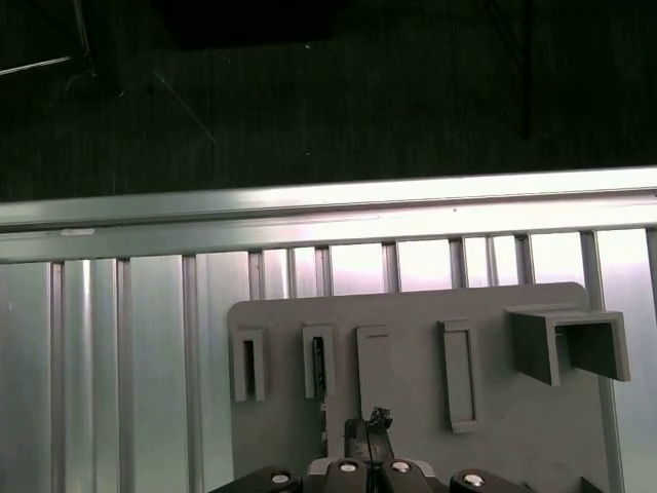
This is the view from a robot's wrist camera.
- Let me know the depth of the point at (250, 405). Measure in cm. No need to be exact. Use a full sentence.
- From the lens, the point at (250, 405) is about 23 centimetres away.
- How far back from the lens is the point at (643, 245) (cm)? No need to be exact. Use a full sentence.
- The camera sees the point at (643, 245) at a depth of 24 centimetres.
- Does the point at (124, 219) or the point at (91, 115) sit farther from the camera? Use a full sentence.
- Checking the point at (124, 219) against the point at (91, 115), the farther from the camera turns out to be the point at (91, 115).
- How far into the scene is the point at (190, 103), counting from the camera (cm)? No need to be exact. Use a full sentence.
- In this image, the depth of the point at (190, 103) is roughly 108 centimetres.
- Which is nearer to us in this shot, the point at (528, 91) or the point at (478, 189)? Use a full sentence.
- Of the point at (528, 91) and the point at (478, 189), the lower depth value goes to the point at (478, 189).
- How distant is the point at (190, 103) from the point at (124, 219) (cm)? No need to be exact. Use a full sentence.
- The point at (124, 219) and the point at (190, 103) are 95 centimetres apart.
